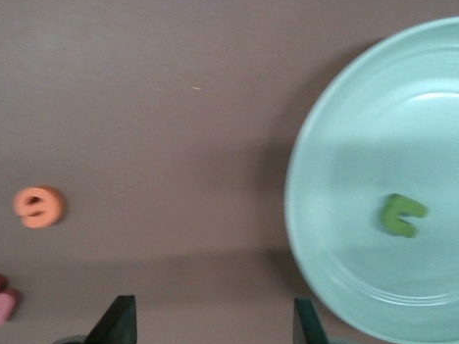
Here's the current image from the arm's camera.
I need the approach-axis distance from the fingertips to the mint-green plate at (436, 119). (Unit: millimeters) 77 millimeters
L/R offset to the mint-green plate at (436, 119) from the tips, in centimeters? Right by 13.1 centimeters
